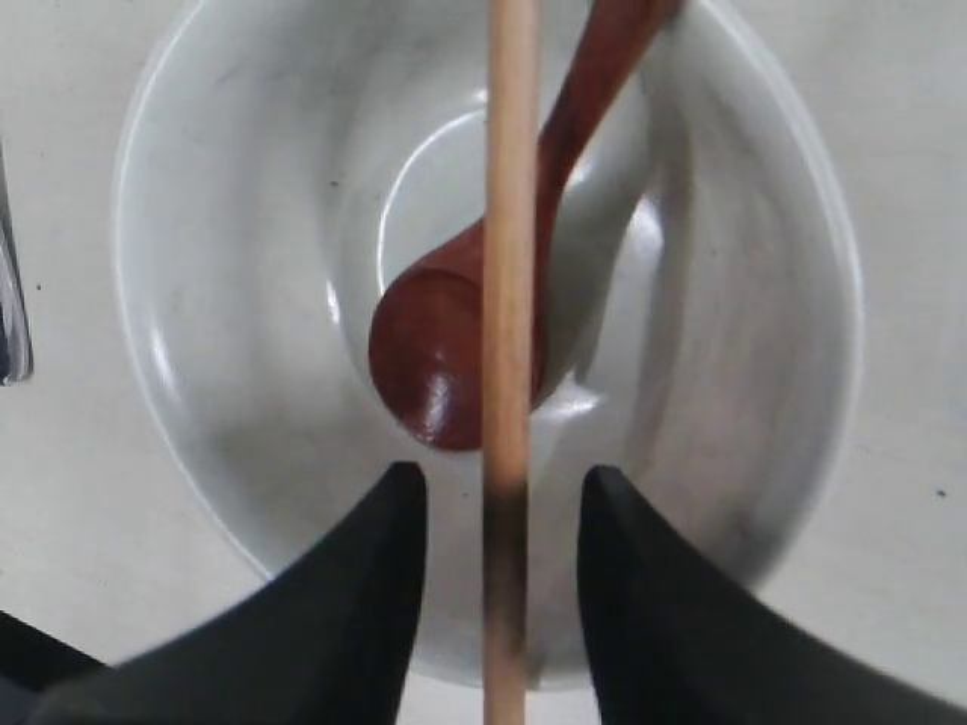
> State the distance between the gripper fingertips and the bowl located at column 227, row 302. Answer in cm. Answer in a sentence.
The bowl located at column 227, row 302 is located 8 centimeters from the end effector's fingertips.
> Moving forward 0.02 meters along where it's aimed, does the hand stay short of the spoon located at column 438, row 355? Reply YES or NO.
YES
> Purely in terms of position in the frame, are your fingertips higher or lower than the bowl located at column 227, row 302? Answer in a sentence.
In the frame, the fingertips appear lower than the bowl located at column 227, row 302.
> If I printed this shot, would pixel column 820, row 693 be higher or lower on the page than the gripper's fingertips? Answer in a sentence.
Pixel column 820, row 693 is lower in the shot.
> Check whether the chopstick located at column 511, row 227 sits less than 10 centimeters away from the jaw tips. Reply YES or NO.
YES
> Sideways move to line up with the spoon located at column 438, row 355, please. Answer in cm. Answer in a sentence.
Measured sideways from the fingers, the position of the spoon located at column 438, row 355 is 1 centimeter left.
